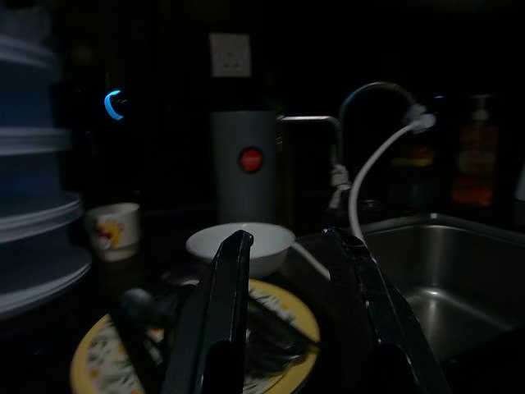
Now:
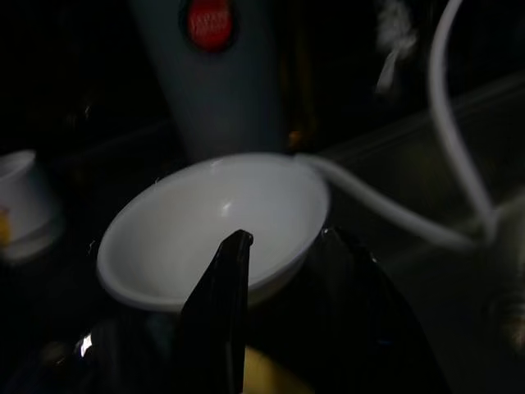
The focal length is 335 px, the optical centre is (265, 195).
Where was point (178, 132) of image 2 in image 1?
[219, 208]
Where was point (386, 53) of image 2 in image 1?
[334, 191]
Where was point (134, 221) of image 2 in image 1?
[197, 242]
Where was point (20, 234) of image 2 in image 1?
[122, 244]
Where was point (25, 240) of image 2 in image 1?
[122, 248]
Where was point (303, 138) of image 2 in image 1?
[282, 228]
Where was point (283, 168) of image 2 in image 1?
[272, 232]
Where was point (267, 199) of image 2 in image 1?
[262, 245]
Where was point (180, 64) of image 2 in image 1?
[231, 175]
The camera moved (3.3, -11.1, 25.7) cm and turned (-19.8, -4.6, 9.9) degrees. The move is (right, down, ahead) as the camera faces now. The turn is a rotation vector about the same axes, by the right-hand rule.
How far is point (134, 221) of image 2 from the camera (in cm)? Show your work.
Same point in image 1: (197, 242)
Lens distortion: small
With the camera's turn undone = (197, 242) rotated by (19.8, 4.6, -9.9) degrees = (223, 134)
Disparity in x = 223 - 134 = 89 px
Pixels from centre = 223 - 265 = -42 px
Depth = (focal length * move right - pixels from centre * move ahead) / disparity = (335 * 3.3 - (-42) * 25.7) / 89 = (1105.5 - (-1079.4)) / 89 = 2184.9 / 89 = 24.5 cm
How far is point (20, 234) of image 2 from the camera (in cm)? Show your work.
Same point in image 1: (122, 244)
Lens distortion: small
With the camera's turn undone = (122, 244) rotated by (19.8, 4.6, -9.9) degrees = (153, 149)
Disparity in x = 153 - 20 = 133 px
Pixels from centre = 153 - 265 = -112 px
Depth = (focal length * move right - pixels from centre * move ahead) / disparity = (335 * 3.3 - (-112) * 25.7) / 133 = (1105.5 - (-2878.4)) / 133 = 3983.9 / 133 = 30.0 cm
